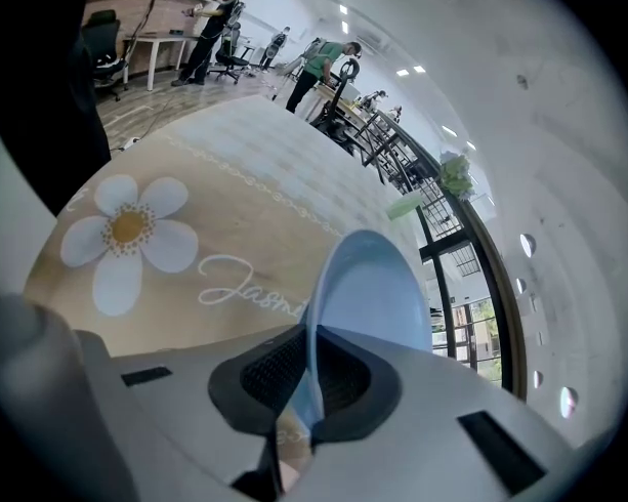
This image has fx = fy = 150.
Which of the point at (375,154) or the point at (241,141) is the shorter distance from the camera?
The point at (241,141)
Which is farther away in this picture, the point at (265,251) or the point at (441,144)?
The point at (441,144)
Tell me the distance between the point at (241,141) and the point at (198,283).
27.4 centimetres
checking depth order, the point at (174,257) or the point at (212,154) nearer the camera?
The point at (174,257)
Please report the distance between the lens and the point at (198,283).
13.7 centimetres
What distance separates the point at (212,154) from the point at (375,154)?
178.8 centimetres
How far off is the point at (174,257) from the point at (265,251)?
10.8 centimetres
